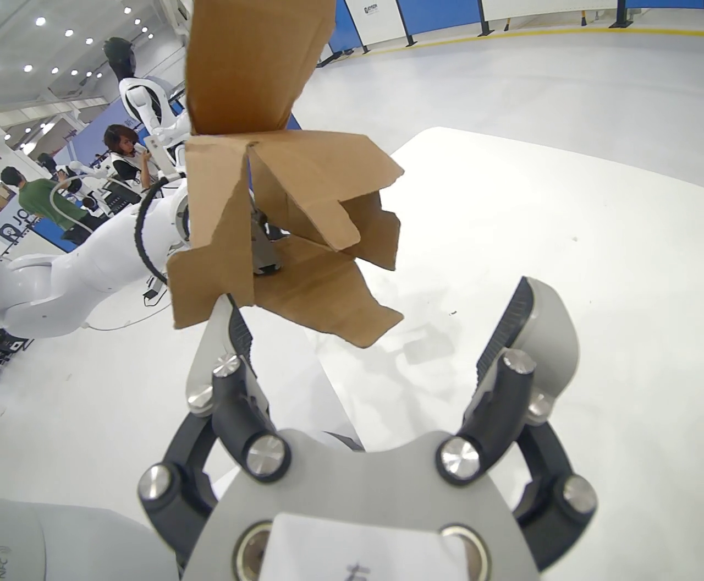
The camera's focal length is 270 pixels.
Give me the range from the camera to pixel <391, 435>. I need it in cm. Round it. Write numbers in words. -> thirty-three centimetres
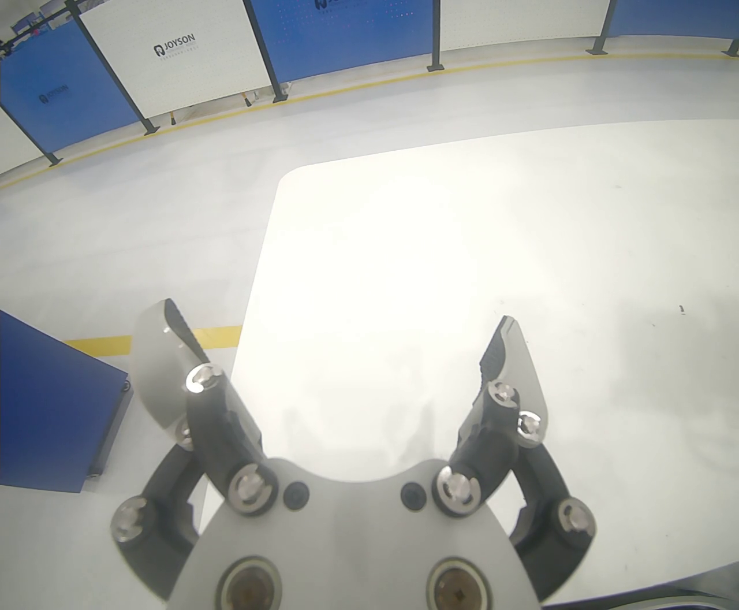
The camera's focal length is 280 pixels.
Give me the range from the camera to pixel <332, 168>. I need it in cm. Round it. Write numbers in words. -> fifty-one centimetres
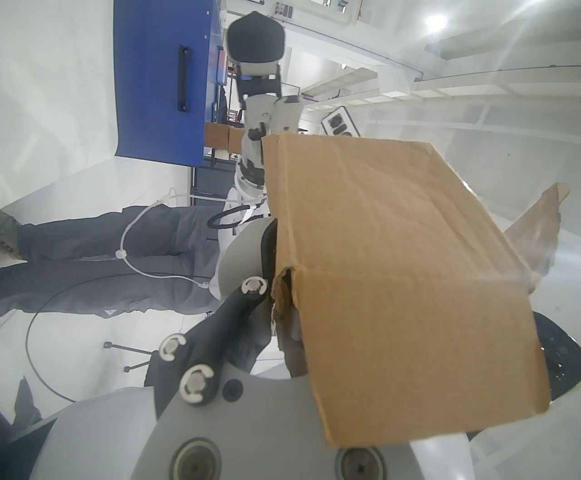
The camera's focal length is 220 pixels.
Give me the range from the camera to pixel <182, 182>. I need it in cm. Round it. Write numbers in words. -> three hundred eighty-three centimetres
